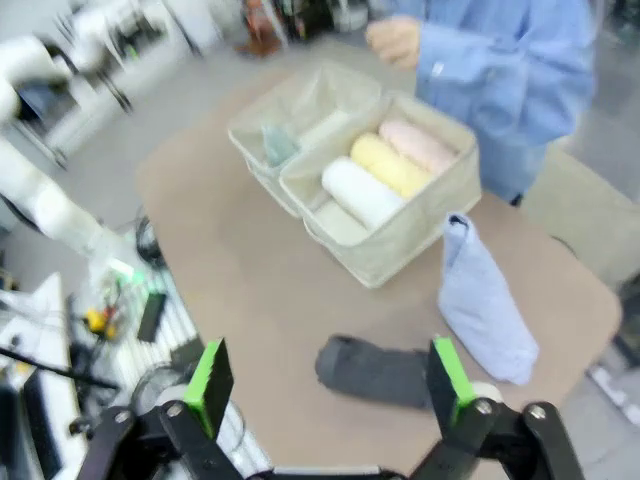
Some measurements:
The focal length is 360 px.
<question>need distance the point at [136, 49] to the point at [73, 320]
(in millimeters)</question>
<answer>3633 millimeters</answer>
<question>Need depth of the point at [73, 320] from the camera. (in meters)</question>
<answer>1.002 meters</answer>
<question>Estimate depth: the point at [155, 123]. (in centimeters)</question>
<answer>301.8 centimeters</answer>
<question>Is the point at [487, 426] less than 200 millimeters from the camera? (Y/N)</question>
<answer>Y</answer>
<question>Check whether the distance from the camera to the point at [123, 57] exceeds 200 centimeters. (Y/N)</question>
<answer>Y</answer>
